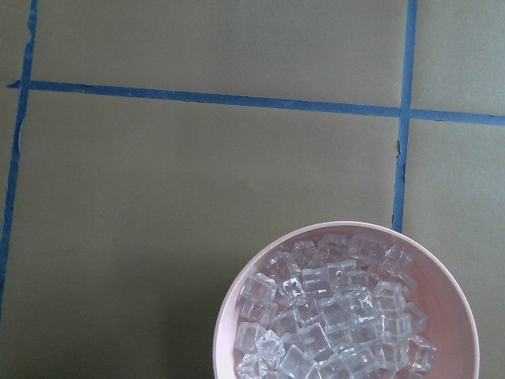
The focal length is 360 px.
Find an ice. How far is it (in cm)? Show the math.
Position in the image: (249, 332)
Edges: (241, 350), (255, 323)
Size in pixels = √((255 - 241)² + (350 - 323)²) = 30 px
True size ≈ 2.6 cm
Depth = focal length × true size / size in pixels = 360 × 2.6 / 30 = 31.2 cm
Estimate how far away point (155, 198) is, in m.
0.383
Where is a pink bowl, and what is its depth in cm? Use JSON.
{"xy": [451, 329], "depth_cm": 29.9}
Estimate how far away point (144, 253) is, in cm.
38.1
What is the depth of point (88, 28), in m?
0.392
